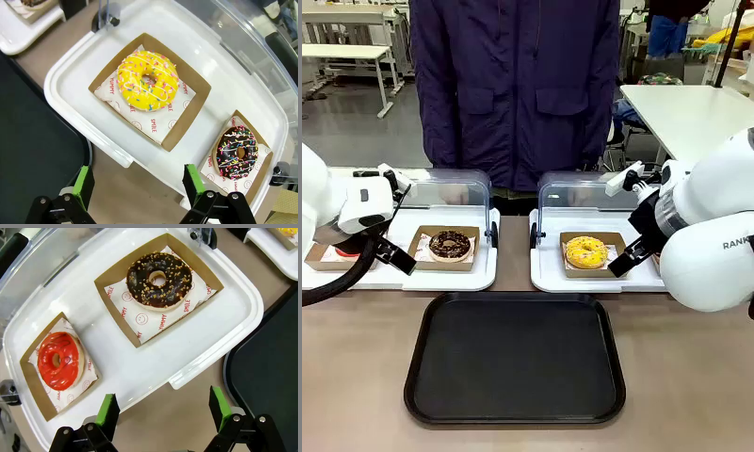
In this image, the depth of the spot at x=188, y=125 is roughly 10 in.
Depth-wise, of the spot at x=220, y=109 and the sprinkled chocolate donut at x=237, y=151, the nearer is the sprinkled chocolate donut at x=237, y=151.
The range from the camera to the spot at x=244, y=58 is 12 in.
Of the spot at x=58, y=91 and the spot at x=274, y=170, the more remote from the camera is the spot at x=274, y=170.
